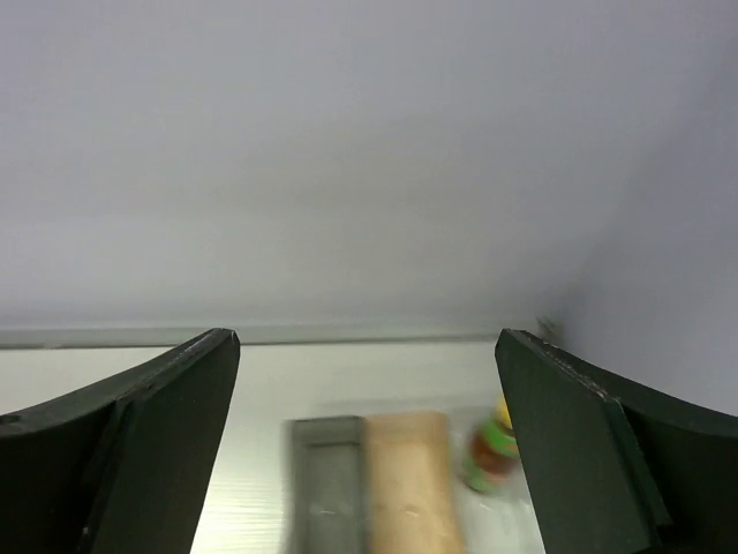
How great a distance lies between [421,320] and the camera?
0.605 meters

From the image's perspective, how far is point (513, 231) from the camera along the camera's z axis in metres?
0.469

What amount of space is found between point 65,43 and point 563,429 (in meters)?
0.396

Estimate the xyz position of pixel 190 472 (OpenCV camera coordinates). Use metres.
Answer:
(-0.043, 0.049, 0.112)

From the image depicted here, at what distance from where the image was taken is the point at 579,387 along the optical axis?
9.1 cm

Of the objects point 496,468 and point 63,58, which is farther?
point 496,468

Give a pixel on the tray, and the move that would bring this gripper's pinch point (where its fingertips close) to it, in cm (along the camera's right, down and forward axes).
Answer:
[329,485], offset (-3.9, 20.9, 34.6)

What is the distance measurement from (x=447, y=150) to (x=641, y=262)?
227 millimetres

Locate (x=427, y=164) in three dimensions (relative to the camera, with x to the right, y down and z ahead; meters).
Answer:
(0.055, -0.098, 0.403)

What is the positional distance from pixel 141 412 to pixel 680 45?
1.309ft

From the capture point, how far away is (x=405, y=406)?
54.9 centimetres

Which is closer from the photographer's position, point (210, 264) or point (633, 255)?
point (633, 255)

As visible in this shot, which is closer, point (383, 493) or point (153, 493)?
point (153, 493)

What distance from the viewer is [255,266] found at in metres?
0.521

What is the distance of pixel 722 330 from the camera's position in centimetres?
34.0

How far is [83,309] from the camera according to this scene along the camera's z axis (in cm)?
59.6

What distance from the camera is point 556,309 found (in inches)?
22.90

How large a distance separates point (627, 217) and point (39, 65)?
20.76 inches
